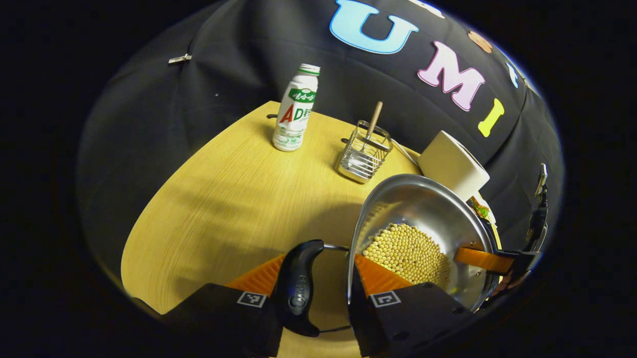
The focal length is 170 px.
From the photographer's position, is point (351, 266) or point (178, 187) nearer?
point (351, 266)

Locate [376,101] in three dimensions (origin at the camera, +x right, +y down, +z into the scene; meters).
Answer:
(0.229, -0.346, 0.547)

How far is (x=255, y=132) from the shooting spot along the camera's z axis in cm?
34.1

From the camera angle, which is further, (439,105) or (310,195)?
(439,105)

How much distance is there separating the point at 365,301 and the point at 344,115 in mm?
647

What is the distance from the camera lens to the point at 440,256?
0.584 ft

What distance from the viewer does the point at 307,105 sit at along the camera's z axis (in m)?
0.258

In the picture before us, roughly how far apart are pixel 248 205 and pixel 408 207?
0.227 m

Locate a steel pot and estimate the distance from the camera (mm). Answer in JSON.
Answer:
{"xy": [421, 208], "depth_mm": 211}

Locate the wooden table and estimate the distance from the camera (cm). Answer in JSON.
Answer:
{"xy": [222, 199], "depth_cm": 19.7}

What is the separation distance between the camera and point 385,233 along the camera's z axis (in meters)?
0.194

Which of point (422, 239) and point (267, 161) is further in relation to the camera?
point (267, 161)

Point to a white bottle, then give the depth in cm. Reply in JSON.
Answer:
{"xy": [296, 109], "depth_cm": 25.6}

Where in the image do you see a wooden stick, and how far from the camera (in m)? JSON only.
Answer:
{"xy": [375, 119], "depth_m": 0.323}

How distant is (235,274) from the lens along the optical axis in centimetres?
13.2

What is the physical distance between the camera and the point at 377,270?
0.093 m

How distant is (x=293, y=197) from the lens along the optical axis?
9.63 inches

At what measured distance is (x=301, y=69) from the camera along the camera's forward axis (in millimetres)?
214

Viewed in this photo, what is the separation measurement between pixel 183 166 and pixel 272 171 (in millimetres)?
161

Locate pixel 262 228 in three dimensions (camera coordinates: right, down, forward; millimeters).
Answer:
(-71, 71, 189)

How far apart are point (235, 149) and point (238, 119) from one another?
390 mm
